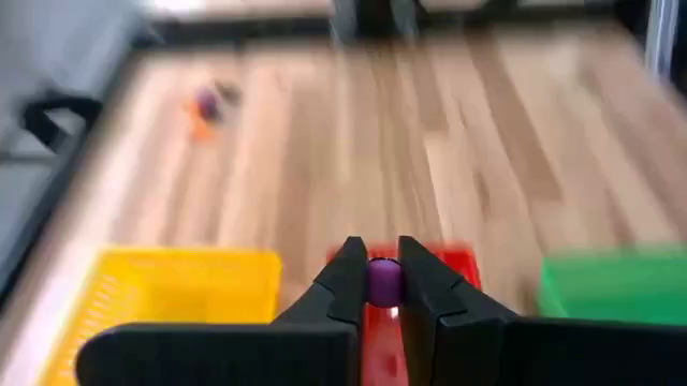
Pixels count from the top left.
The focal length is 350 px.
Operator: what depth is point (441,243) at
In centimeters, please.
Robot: Approx. 33 centimeters.
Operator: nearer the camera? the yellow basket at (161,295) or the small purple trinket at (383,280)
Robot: The small purple trinket.
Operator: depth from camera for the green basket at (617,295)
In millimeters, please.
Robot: Approx. 295 millimeters.
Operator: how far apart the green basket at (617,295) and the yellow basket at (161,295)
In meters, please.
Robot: Approx. 0.40 meters.
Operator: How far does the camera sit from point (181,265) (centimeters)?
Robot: Approx. 29 centimeters.
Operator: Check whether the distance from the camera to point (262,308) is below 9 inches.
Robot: No.
